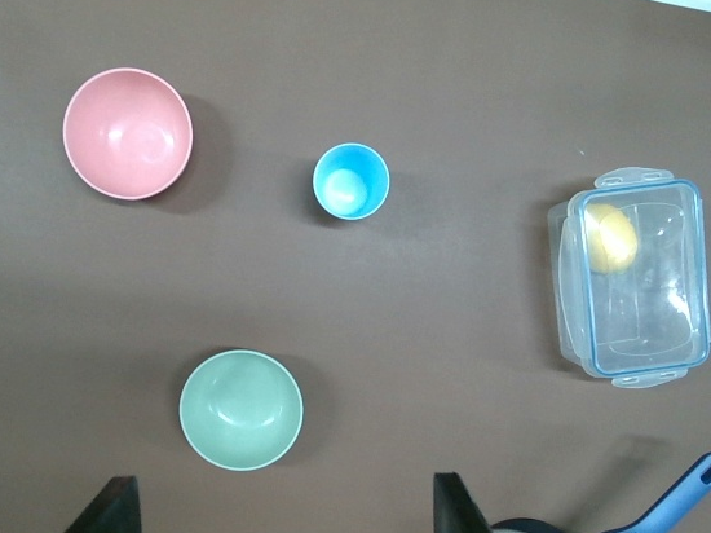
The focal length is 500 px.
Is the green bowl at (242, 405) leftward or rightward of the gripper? left
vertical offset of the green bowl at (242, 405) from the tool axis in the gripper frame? 4.6 in down
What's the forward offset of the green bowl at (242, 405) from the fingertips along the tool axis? 16.5 in
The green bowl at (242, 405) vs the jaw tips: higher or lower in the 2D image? higher
